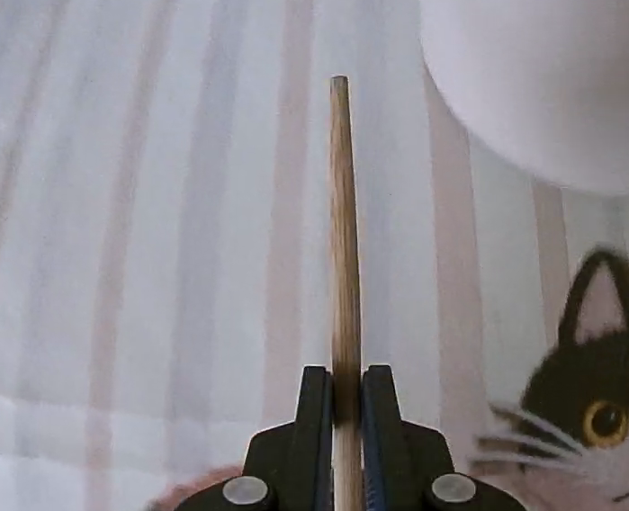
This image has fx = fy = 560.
Find the wooden chopstick. Give the pixel, then the depth in cm.

(345, 248), 12.8cm

